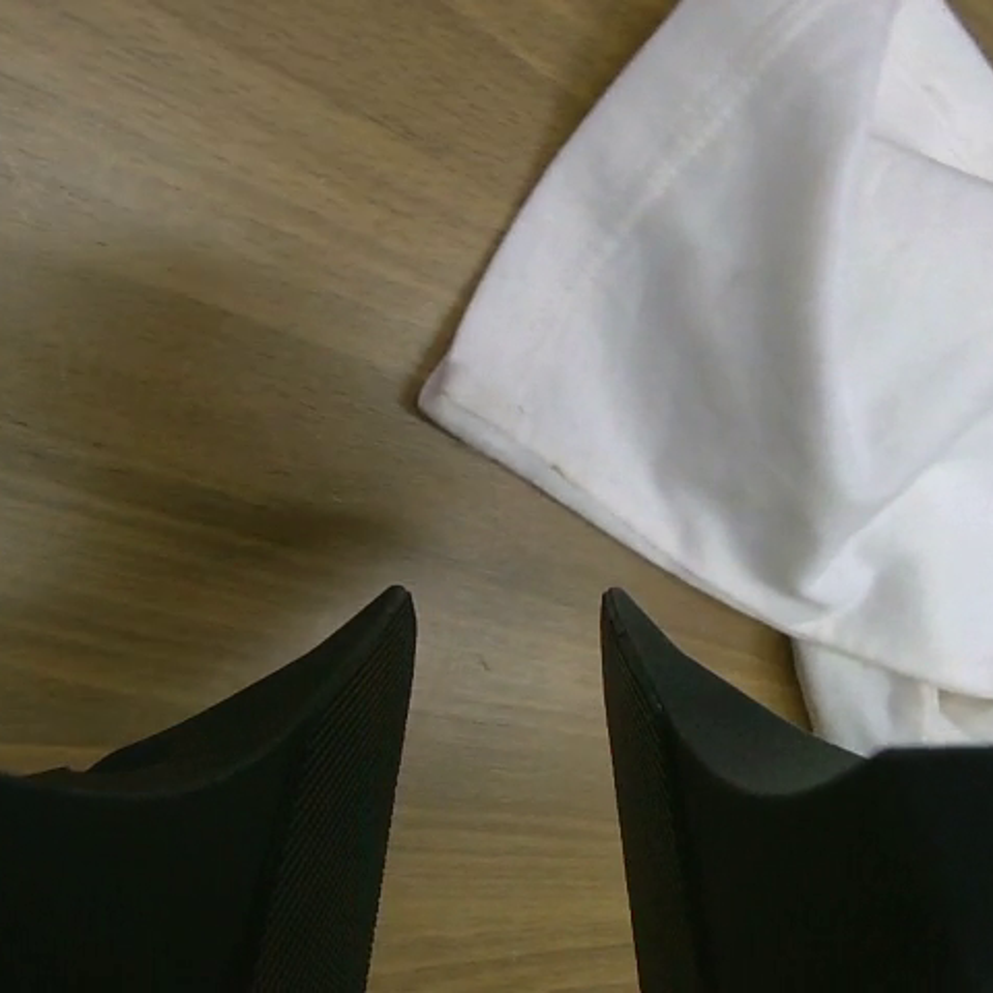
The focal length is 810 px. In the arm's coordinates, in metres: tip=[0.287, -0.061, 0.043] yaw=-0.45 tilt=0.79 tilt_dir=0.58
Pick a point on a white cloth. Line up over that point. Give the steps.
White cloth: pixel (818, 325)
Spot straight below the gripper: (442, 565)
Error right in the picture ≈ 0.070 m
Error up in the picture ≈ 0.050 m
Picture right, in the arm's axes = (cos(yaw), sin(yaw)) = (cos(-0.45), sin(-0.45)) = (0.900, -0.435)
Picture up, in the arm's axes = (-sin(yaw), cos(yaw)) = (0.435, 0.900)
Move = error right × picture right + error up × picture up = 0.070 × (0.900, -0.435) + 0.050 × (0.435, 0.900) = (0.085, 0.015) m
Target = tip + move = (0.287, -0.061) + (0.085, 0.015) = (0.372, -0.046) m
Distance to move = √(0.085² + 0.015²) = 0.086 m
Lined up before moving (within 0.02 m)? 0.086 ≥ 0.02, so no
